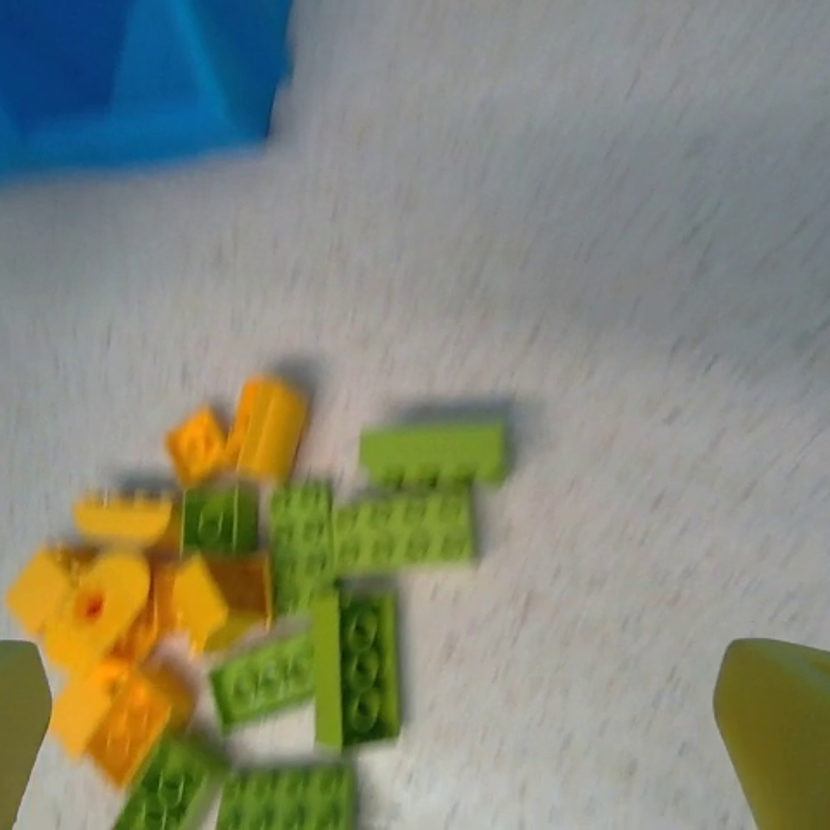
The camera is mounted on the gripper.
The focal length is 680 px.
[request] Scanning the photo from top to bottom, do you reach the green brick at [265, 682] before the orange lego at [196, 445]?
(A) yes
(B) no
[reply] (B) no
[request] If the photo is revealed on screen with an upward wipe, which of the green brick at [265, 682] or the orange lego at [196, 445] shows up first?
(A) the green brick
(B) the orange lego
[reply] (A) the green brick
